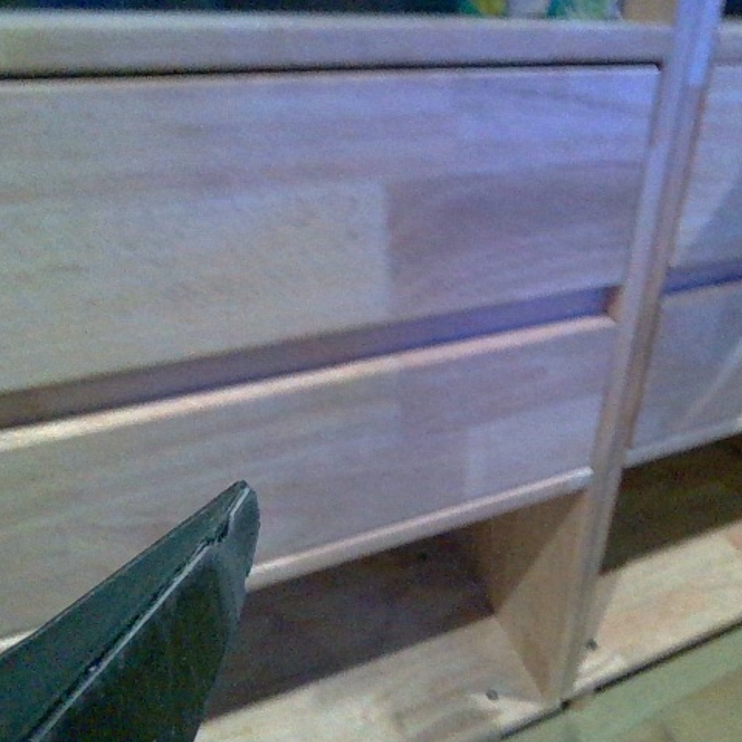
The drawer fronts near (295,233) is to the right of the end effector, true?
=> Nope.
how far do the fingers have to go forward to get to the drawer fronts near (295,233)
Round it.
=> 22 cm.
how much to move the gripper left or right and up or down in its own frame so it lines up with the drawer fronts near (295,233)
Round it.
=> 8 cm to the left, 2 cm down.
